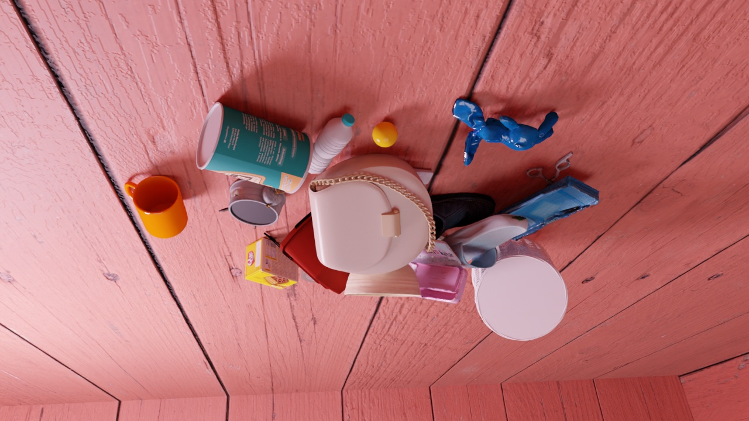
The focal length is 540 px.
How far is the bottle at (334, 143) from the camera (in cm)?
85.2
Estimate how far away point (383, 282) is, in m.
1.015
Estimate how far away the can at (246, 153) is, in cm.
80.8
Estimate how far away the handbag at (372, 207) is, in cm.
95.1
